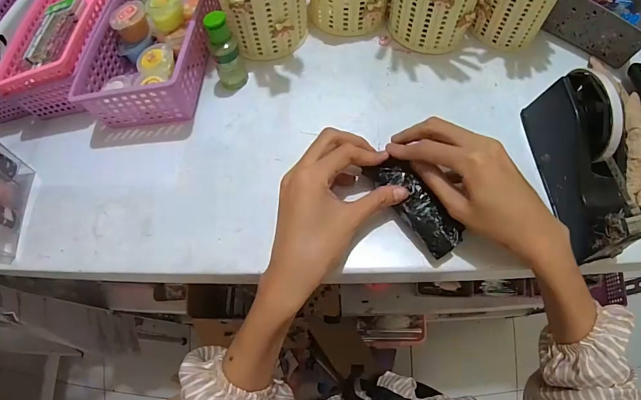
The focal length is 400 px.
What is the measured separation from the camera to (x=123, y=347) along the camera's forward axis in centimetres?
83.7

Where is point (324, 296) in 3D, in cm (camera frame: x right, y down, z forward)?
(0.6, 15.7, 63.1)

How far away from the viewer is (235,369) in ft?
0.942

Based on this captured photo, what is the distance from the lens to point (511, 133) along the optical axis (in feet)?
1.115

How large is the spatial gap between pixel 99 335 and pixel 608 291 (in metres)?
1.152

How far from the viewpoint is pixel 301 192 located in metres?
0.263

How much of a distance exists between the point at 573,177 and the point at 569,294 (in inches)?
3.85

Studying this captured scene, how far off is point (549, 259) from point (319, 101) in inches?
9.44

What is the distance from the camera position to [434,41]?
0.361 meters

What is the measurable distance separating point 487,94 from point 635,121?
0.161m

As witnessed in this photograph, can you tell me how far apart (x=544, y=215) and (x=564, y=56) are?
0.827ft

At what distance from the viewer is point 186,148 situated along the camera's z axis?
1.151 feet

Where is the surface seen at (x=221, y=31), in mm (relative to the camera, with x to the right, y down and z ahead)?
(-86, -143, 307)

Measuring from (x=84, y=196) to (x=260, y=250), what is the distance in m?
0.192

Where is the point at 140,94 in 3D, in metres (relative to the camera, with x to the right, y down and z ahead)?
(-0.158, -0.094, 0.312)

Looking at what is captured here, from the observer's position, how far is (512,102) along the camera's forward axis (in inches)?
13.80

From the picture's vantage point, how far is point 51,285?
25.24 inches

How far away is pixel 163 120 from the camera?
1.147 feet
